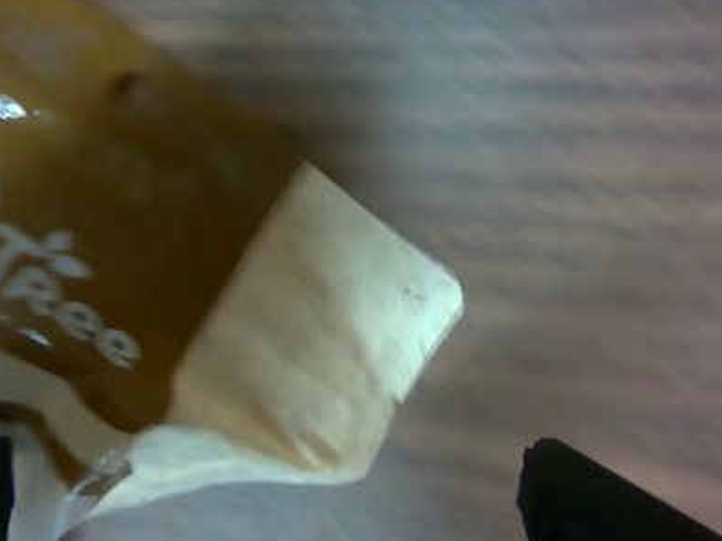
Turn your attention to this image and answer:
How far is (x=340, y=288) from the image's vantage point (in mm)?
128

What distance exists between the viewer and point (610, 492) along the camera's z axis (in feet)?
0.261

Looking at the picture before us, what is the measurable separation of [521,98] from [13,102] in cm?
10.3

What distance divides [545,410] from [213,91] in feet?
0.323

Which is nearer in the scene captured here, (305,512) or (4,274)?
(4,274)

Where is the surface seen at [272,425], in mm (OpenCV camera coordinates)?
(-19, 33, 129)

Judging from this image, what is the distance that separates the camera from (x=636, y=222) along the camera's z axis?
131mm

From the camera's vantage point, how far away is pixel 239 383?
0.127 meters

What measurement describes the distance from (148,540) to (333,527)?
1.72 inches

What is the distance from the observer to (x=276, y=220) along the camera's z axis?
12.5 cm

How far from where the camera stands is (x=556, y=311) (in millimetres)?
134

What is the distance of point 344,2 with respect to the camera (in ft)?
0.383

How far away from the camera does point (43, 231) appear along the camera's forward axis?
0.115 m

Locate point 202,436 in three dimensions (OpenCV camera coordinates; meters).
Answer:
(-0.034, 0.036, 0.126)

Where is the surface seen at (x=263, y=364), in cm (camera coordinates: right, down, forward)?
(-2.1, 2.0, 12.8)

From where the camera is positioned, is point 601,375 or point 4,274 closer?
point 4,274

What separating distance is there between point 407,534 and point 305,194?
81 millimetres

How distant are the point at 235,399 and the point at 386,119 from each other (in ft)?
0.219

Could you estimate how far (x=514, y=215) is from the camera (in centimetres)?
12.9

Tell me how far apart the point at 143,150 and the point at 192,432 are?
0.061 metres
